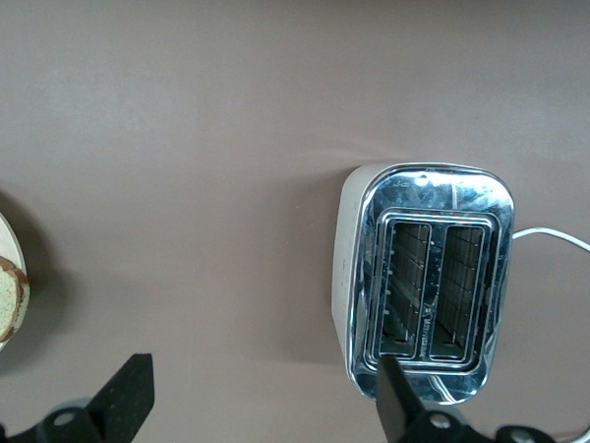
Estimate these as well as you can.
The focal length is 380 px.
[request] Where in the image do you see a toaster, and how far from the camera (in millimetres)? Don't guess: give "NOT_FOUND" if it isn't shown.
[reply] (429,284), 374 millimeters
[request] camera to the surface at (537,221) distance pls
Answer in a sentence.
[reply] In camera coordinates, the surface at (537,221) has a depth of 543 millimeters.
